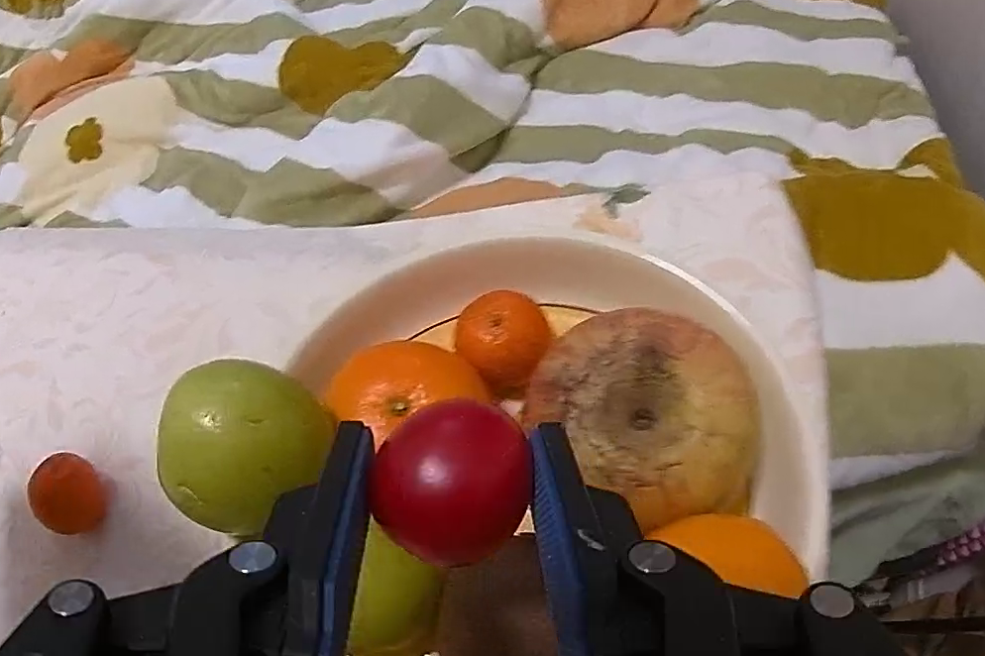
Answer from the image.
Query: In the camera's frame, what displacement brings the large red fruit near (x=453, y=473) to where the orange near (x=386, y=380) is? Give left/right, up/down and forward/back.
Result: Left 20 mm, up 4 mm, forward 87 mm
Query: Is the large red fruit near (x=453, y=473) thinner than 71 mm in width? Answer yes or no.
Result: Yes
